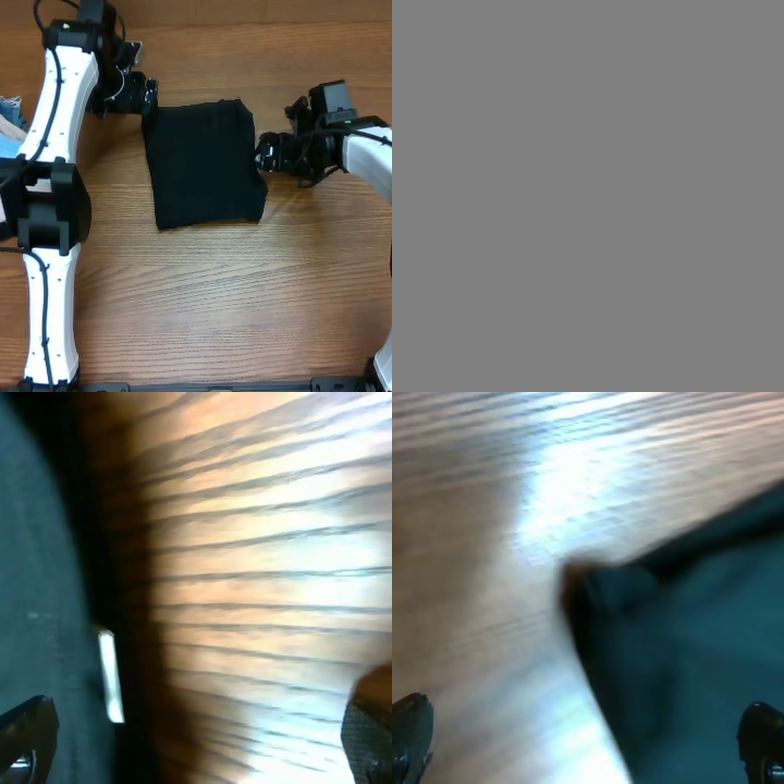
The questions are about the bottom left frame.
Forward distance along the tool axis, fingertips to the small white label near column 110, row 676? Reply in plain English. About 0.037 meters.
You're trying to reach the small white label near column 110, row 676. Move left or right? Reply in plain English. Left, judging by the image.
